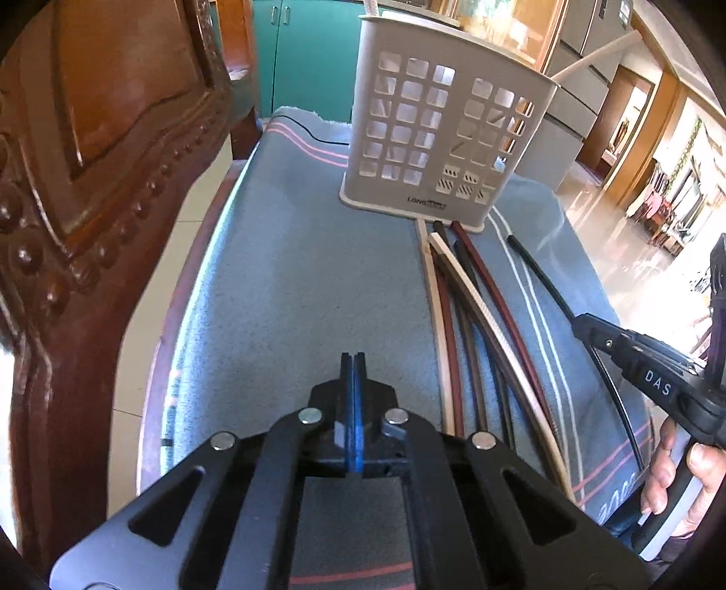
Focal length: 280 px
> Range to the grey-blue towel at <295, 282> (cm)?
16.6 centimetres
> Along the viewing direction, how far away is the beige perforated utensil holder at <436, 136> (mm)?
166 millimetres
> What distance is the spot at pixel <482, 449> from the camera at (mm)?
63 millimetres
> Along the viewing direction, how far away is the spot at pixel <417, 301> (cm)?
17.4 centimetres
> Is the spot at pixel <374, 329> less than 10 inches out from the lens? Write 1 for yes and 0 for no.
1
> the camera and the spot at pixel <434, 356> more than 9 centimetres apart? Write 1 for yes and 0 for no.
1
